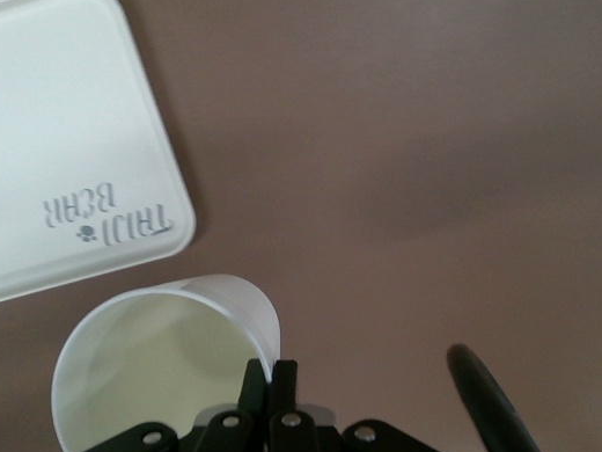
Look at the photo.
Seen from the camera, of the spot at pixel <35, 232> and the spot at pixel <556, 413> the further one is the spot at pixel <556, 413>.
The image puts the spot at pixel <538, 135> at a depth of thirty-seven centimetres.
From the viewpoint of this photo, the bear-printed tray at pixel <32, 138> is thirty-six centimetres away.
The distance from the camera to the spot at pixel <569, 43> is thirty-four centimetres.
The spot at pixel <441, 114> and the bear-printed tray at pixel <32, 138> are thirty-three centimetres apart.
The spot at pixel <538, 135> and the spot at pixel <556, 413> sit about twenty-nine centimetres from each other.
